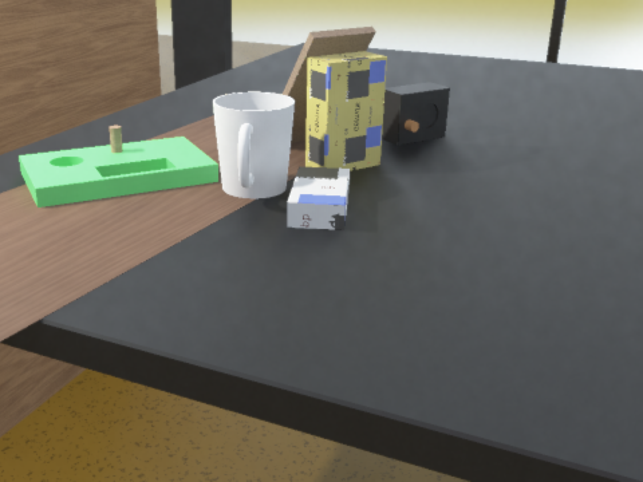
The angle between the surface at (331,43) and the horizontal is 57 degrees.
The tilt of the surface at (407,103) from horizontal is 90 degrees.
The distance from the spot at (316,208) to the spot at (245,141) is 8.5 centimeters.
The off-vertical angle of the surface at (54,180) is 88 degrees.
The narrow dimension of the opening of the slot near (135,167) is 3.4 centimeters.
